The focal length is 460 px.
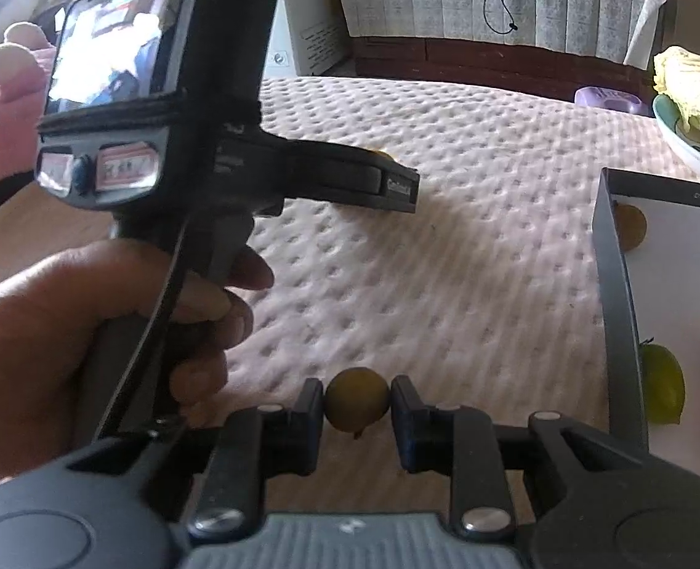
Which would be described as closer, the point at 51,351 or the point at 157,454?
the point at 157,454

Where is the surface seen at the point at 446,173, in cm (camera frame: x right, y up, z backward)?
(6.7, 7.8, -30.9)

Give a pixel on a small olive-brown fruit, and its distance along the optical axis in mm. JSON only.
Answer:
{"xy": [356, 397], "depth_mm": 128}

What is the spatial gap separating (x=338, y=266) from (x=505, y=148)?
17.6cm

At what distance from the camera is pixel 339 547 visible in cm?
5.1

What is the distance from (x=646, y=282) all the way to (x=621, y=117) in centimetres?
23.8

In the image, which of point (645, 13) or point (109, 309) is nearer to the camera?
point (109, 309)

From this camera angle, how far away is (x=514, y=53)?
1.413 meters

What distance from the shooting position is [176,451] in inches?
3.08

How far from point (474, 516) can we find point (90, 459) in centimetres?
6.5

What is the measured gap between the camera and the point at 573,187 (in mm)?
284

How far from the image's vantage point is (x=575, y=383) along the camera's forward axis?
178mm

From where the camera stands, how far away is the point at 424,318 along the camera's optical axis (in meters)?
0.216

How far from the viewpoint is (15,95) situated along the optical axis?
13.51 inches

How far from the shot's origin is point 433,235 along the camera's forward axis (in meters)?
0.261

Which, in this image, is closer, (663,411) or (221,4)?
(221,4)

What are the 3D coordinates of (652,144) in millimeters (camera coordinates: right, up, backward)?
(258, 119, -315)

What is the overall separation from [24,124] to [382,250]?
0.384 m
